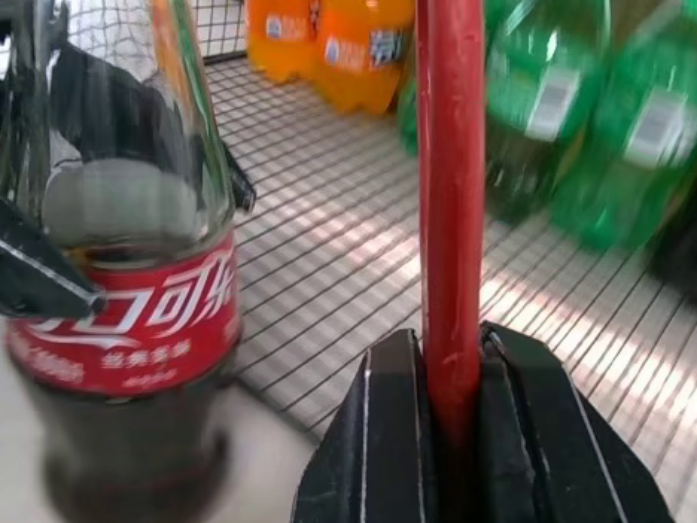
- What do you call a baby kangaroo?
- A joey
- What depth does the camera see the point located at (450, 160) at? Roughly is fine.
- Roughly 6 centimetres from the viewpoint.
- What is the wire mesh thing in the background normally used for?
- Holding or storing items
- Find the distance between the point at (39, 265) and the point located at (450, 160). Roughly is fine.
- They're about 9 centimetres apart.
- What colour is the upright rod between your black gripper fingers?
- The rod is red.
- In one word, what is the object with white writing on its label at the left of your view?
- Bottle
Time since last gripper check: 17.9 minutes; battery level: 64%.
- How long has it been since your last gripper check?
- 17.9 minutes
